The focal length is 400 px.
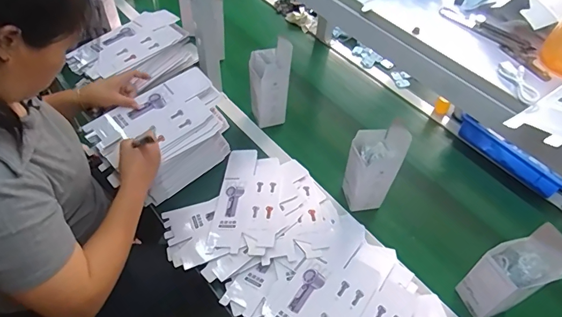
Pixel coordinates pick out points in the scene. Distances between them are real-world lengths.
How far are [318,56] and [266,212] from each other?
2.019ft

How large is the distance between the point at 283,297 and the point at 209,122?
417 mm

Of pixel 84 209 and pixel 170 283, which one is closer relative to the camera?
pixel 84 209

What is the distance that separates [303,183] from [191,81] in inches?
13.69

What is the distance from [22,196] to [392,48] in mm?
990

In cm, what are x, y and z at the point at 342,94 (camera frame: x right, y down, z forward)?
(19.6, -20.1, 127.6)

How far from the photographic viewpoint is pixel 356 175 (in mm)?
843

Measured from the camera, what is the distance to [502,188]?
1022mm

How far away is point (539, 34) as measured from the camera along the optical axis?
0.518 meters

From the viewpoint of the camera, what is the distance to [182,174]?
0.924m

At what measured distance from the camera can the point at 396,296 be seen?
73.3 centimetres

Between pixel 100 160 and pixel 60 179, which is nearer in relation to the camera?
pixel 60 179

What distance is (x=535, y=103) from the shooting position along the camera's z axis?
45.3 cm

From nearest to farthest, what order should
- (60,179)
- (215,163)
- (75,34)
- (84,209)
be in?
(75,34) < (60,179) < (84,209) < (215,163)

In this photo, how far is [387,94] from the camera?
1.233m

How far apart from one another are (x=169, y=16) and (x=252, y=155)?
435 millimetres

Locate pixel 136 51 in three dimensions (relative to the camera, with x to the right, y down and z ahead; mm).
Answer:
(-352, -259, 982)

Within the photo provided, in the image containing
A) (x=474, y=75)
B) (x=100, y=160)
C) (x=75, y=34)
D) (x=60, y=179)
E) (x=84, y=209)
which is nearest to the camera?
(x=474, y=75)

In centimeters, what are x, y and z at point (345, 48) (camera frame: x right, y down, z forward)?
(20.3, -34.9, 127.9)

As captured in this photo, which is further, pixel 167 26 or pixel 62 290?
pixel 167 26

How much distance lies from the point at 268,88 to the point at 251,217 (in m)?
0.309

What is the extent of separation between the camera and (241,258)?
0.795 m

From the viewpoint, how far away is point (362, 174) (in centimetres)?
82.8
